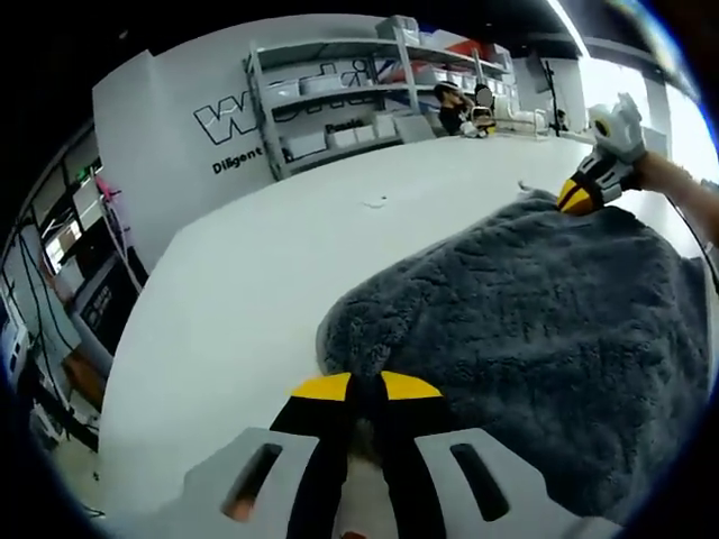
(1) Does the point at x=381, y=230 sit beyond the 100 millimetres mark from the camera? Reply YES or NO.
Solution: YES
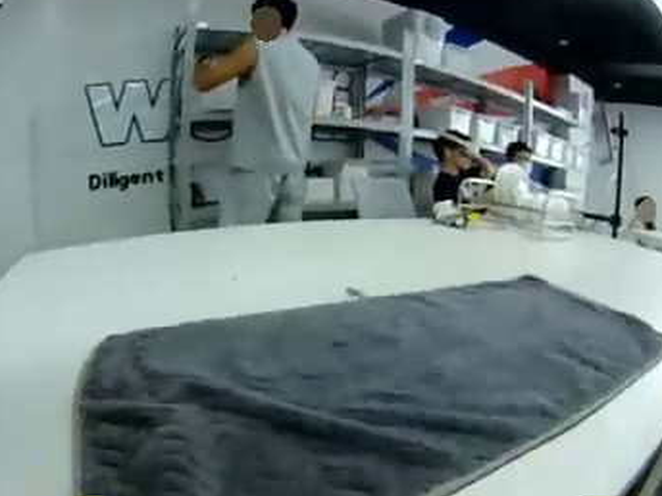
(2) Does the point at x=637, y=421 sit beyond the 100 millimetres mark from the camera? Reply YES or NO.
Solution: YES
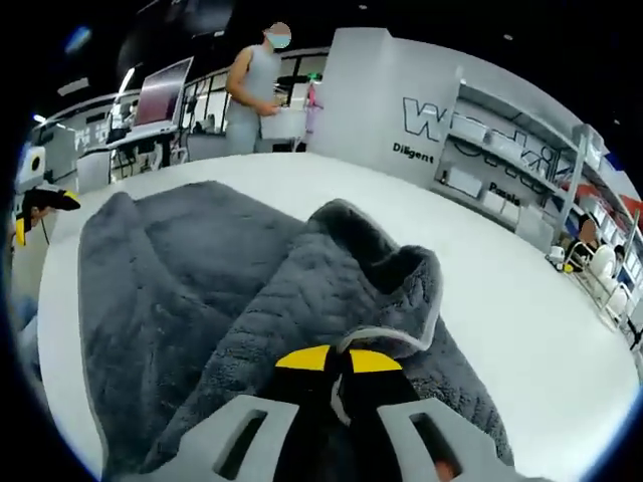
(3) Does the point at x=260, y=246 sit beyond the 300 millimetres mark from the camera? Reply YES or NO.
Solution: NO
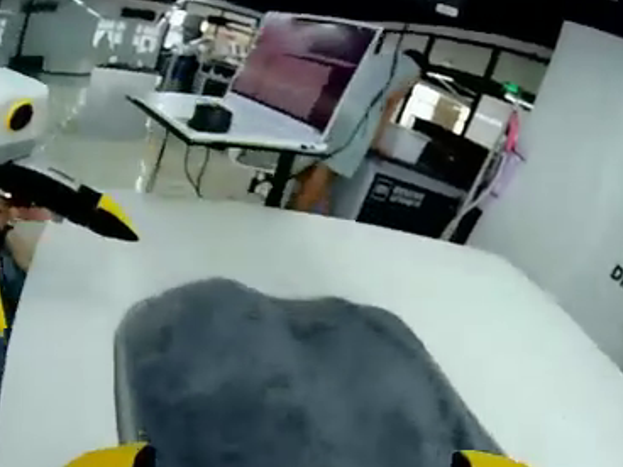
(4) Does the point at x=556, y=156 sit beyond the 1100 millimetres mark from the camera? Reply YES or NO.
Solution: YES
